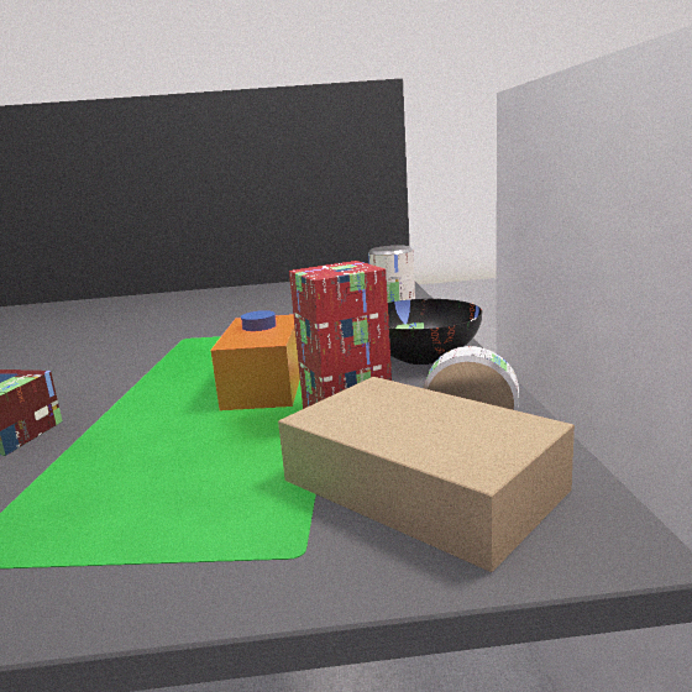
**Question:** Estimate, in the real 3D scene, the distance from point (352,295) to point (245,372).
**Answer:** About 16.2 cm

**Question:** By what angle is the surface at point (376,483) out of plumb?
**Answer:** About 0°

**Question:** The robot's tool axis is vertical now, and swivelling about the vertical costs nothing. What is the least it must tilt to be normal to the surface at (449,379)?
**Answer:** About 90°

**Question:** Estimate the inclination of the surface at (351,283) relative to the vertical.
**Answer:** About 0°

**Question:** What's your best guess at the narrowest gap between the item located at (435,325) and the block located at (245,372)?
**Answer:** About 7.9 cm

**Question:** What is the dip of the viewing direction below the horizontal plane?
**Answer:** About 17°

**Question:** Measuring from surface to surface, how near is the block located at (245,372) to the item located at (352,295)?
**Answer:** About 2.0 cm

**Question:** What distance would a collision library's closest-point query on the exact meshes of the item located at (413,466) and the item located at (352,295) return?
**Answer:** About 2.0 cm

